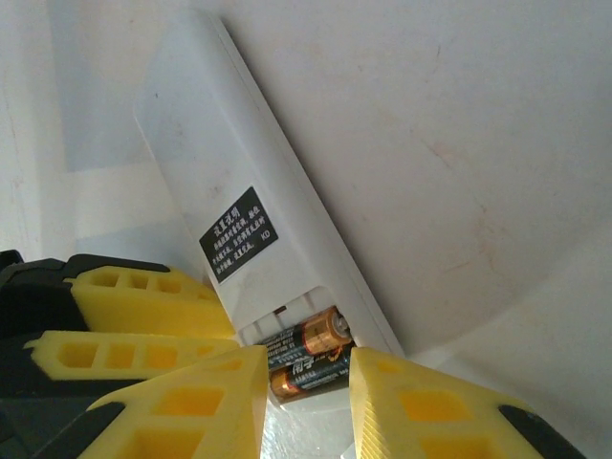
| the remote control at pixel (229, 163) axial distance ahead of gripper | 41 millimeters |
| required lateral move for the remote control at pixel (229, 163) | left |
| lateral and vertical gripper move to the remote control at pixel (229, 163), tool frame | left by 24 millimeters, then up by 39 millimeters |
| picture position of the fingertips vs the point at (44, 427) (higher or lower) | higher |
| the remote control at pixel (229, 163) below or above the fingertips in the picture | above |
